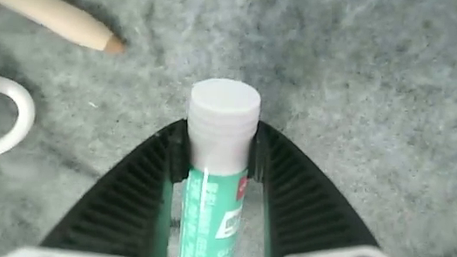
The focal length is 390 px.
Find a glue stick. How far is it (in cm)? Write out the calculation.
Location: (223, 110)
Edge pixels: (188, 178), (245, 183)
Apparent span = √((245 - 188)² + (183 - 178)²) = 57 px
Real span ≈ 1.8 cm
Distance from the camera = focal length × real span / apparent span = 390 × 1.8 / 57 = 12.3 cm
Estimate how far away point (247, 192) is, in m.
0.169
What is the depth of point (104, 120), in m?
0.158
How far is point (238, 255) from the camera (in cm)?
18.1
